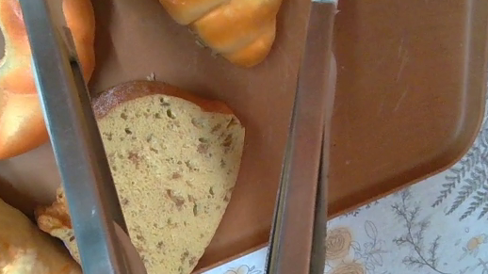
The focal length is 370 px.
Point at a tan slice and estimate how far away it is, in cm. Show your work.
Position in the image: (178, 187)
Edge pixels: (160, 83), (203, 254)
Span in the image = √((203 - 160)² + (254 - 83)²) = 176 px
Actual span ≈ 9.4 cm
Distance from the camera = focal length × actual span / span in the image = 370 × 9.4 / 176 = 19.8 cm
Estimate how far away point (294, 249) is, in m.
0.079
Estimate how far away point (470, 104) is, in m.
0.251
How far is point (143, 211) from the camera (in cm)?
18.5
